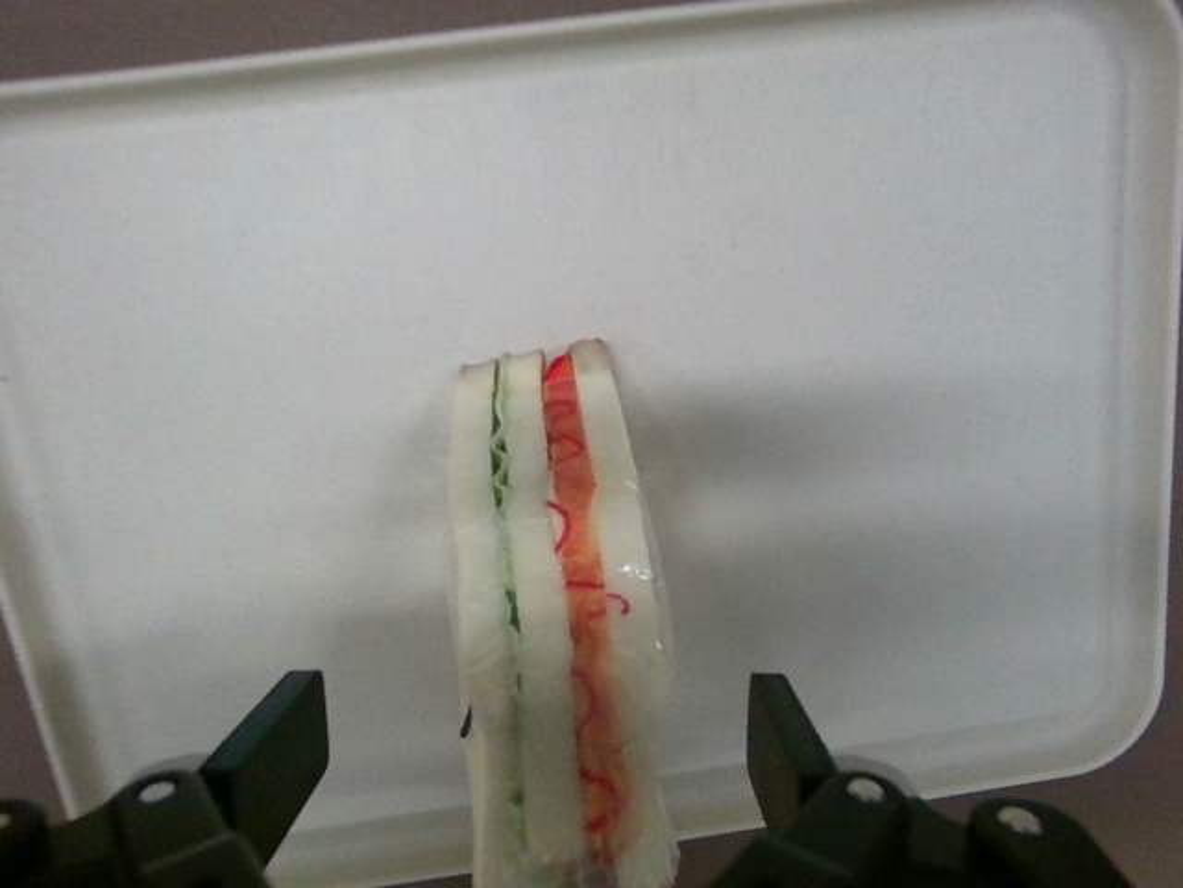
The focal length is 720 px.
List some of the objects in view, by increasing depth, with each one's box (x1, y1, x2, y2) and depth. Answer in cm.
wrapped sandwich: [451, 340, 677, 888]; 16.4 cm
white tray: [0, 0, 1181, 888]; 22.9 cm

